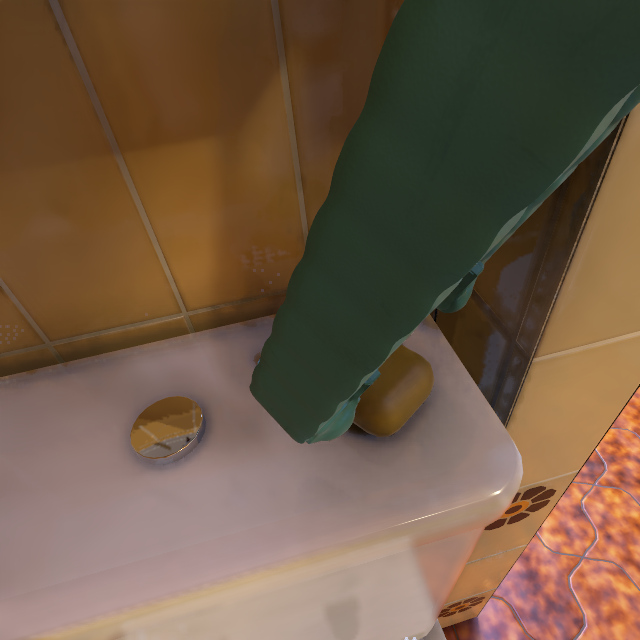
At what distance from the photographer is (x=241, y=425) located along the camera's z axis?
244mm

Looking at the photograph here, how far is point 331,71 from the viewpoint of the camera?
231 mm

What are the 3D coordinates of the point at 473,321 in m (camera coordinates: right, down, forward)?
(0.116, 0.001, 0.315)

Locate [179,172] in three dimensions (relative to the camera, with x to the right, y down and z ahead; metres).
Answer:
(-0.084, -0.088, 0.248)

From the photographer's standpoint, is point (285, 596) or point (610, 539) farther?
point (610, 539)

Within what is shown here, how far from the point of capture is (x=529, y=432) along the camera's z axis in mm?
320

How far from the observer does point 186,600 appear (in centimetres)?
18.9

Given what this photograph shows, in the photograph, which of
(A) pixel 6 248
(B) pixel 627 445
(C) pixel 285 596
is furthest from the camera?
(B) pixel 627 445

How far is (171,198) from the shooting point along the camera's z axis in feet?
0.842

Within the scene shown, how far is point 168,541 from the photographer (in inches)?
7.89

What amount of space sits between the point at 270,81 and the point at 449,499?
9.36 inches

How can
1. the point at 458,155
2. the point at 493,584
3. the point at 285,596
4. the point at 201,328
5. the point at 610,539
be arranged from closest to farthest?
the point at 458,155 → the point at 285,596 → the point at 201,328 → the point at 493,584 → the point at 610,539

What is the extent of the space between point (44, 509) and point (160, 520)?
0.213ft

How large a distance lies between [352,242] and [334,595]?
0.816ft

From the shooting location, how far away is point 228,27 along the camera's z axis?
8.19 inches

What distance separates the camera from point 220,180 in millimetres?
257

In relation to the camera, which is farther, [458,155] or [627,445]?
[627,445]

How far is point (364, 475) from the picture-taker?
0.707 feet

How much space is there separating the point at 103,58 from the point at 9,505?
0.235 metres

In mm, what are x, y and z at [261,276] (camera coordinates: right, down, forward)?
(-44, -32, 310)

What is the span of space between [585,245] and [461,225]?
16.5cm

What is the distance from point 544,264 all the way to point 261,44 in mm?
188

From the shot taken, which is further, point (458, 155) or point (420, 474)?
point (420, 474)
